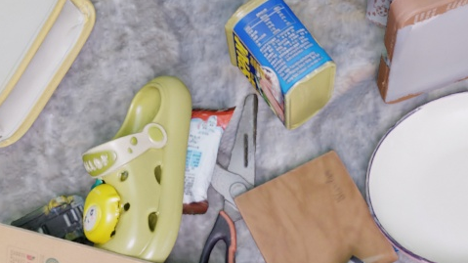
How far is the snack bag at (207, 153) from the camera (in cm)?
76.8
